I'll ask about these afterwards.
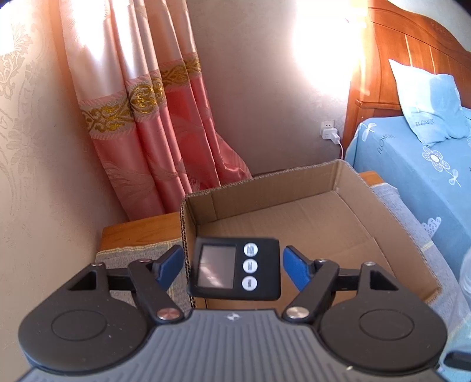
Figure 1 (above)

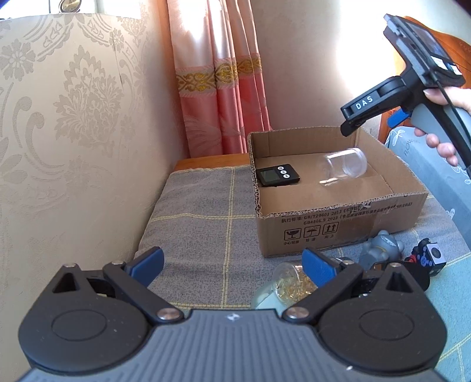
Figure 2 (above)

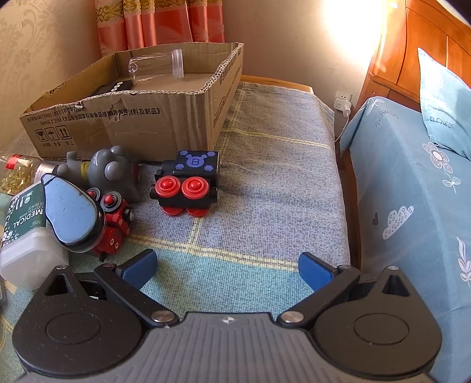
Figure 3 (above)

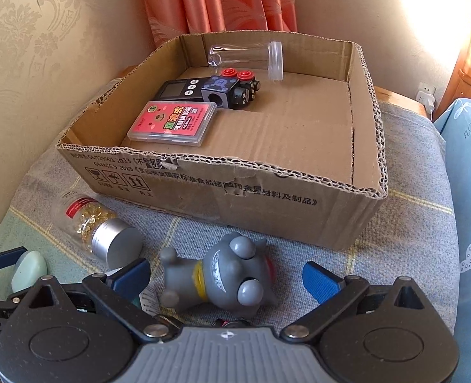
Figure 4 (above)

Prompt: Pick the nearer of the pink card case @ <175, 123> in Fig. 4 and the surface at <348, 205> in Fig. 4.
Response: The surface at <348, 205> in Fig. 4

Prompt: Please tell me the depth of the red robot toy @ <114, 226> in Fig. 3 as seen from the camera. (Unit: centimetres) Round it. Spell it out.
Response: Fourteen centimetres

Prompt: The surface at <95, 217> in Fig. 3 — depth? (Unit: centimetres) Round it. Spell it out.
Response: Twelve centimetres

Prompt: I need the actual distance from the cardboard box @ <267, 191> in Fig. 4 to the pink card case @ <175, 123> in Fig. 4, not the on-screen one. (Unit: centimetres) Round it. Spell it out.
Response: Fifteen centimetres

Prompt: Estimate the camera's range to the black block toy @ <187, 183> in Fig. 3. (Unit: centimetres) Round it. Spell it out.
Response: Sixteen centimetres

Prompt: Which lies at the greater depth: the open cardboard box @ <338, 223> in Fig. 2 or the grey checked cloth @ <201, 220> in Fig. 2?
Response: The grey checked cloth

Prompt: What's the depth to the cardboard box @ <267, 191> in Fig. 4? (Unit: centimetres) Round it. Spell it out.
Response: Thirteen centimetres

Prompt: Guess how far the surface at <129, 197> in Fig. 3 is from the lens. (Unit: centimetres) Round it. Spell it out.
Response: Seventeen centimetres

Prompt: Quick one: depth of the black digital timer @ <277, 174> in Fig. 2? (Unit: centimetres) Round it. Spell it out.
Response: Thirty-eight centimetres

